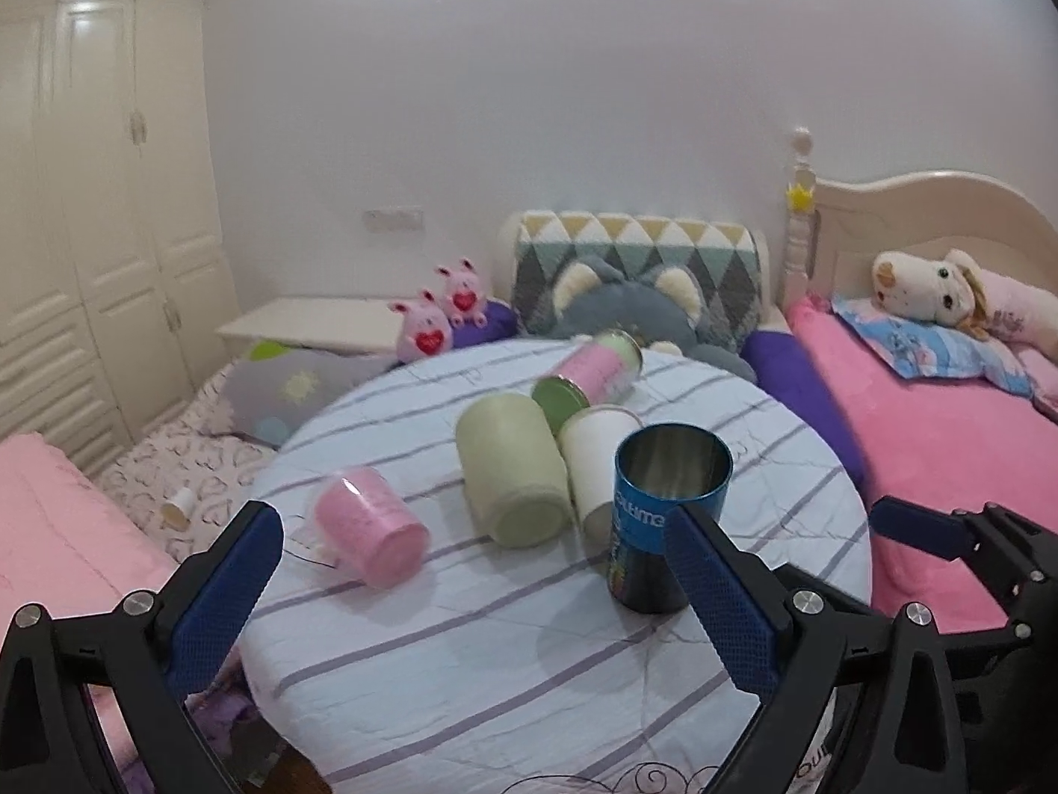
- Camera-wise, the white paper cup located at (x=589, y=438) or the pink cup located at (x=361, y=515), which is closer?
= pink cup
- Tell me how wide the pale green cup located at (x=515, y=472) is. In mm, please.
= 72
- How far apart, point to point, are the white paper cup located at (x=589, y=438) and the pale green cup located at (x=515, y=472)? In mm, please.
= 66
